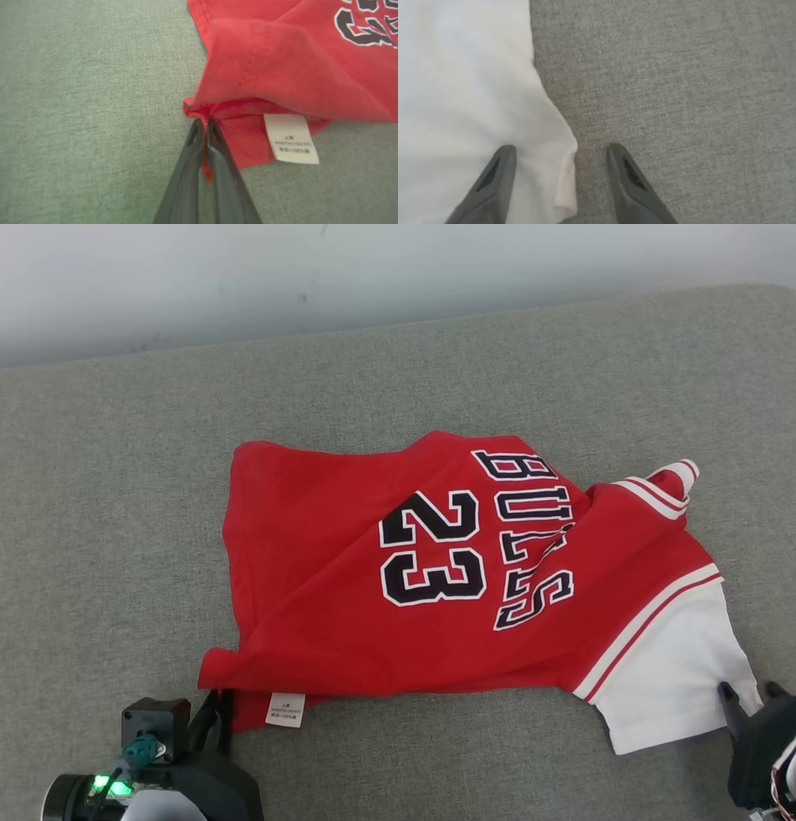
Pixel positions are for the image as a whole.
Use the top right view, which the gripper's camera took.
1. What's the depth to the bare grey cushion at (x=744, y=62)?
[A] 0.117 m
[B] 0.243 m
[A] 0.117 m
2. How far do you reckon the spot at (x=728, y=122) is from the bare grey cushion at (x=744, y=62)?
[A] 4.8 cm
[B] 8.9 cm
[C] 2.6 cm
[C] 2.6 cm
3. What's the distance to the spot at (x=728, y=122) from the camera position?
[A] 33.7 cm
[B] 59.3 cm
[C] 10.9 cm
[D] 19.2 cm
[C] 10.9 cm
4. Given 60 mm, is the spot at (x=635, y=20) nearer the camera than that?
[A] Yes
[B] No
[B] No
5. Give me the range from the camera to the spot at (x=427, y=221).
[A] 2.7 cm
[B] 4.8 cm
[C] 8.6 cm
[C] 8.6 cm
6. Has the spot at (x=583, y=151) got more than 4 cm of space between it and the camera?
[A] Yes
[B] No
[A] Yes
